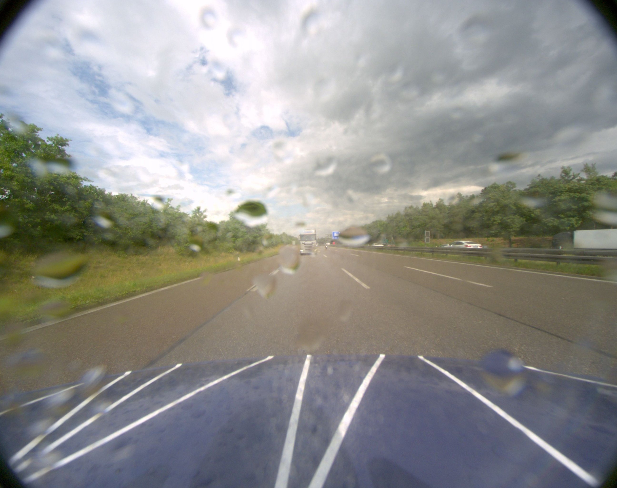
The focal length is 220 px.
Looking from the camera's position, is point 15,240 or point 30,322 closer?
point 30,322

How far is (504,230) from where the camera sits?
4865 centimetres

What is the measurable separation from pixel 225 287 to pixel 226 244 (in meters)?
25.8

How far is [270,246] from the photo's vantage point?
66.6 meters

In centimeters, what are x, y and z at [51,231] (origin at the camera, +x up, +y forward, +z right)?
(81, 1194, -1423)

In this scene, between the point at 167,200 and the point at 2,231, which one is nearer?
the point at 2,231

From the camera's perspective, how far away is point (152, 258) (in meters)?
17.9

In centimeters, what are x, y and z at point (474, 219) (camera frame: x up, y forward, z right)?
(969, 7761, 5890)

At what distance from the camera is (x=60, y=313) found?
5.53 metres

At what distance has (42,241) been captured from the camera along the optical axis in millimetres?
11985

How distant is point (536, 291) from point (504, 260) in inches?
285

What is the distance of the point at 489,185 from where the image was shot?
242 ft

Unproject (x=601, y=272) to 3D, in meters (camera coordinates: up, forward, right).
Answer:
(-0.97, 8.03, 10.82)

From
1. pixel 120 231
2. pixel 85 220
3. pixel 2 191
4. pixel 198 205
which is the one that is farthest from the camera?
pixel 198 205

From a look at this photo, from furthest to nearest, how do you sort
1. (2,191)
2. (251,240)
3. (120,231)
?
(251,240)
(120,231)
(2,191)

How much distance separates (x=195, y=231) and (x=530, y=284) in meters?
31.1

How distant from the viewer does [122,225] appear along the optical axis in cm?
1596

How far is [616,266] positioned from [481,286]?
5.05m

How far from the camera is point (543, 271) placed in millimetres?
9772

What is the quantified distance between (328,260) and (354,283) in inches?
505

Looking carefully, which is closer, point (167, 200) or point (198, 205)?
point (167, 200)

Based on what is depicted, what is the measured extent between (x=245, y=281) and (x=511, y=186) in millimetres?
65112

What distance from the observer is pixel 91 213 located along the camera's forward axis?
47.8 ft
